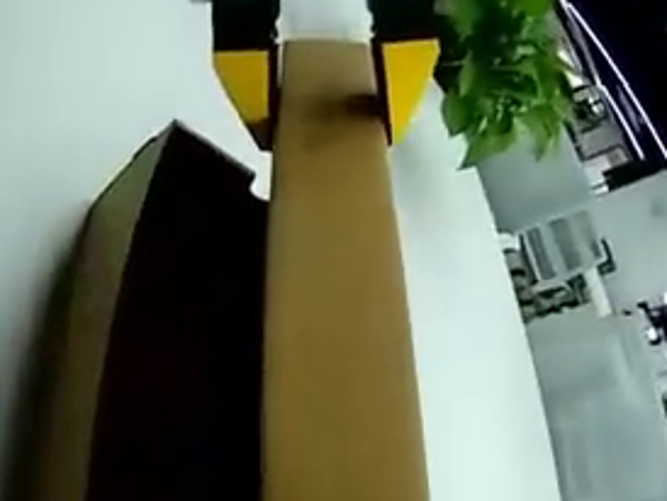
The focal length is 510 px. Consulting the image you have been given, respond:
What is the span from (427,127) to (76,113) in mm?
794

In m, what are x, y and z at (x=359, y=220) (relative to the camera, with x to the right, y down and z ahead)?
(0.008, -0.010, 0.165)

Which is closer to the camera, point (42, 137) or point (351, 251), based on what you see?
point (351, 251)

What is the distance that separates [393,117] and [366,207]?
0.055 metres

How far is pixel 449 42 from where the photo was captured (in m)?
0.630

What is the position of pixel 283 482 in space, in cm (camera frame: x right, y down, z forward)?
(-1.2, 5.4, 11.1)

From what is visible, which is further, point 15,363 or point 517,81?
point 517,81

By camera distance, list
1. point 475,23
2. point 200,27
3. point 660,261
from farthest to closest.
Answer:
point 660,261
point 475,23
point 200,27

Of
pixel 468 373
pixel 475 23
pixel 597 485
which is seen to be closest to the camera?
pixel 475 23

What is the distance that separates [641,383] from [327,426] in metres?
1.075

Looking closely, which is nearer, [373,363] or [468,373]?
[373,363]

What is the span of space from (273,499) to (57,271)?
226 mm

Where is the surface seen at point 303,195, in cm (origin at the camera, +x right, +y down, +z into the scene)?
(-1.0, -1.8, 17.0)

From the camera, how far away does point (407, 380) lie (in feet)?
0.427

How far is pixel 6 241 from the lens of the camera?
0.822 feet

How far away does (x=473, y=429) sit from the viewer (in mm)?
624

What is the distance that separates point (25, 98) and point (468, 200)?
2.918 ft

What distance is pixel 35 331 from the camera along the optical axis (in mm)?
243

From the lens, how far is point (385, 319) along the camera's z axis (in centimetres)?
14.1

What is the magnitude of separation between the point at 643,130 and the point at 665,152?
363mm

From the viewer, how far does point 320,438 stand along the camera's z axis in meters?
0.118

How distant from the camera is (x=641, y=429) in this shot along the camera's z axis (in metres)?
0.895

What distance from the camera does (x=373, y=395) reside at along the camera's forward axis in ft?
0.415
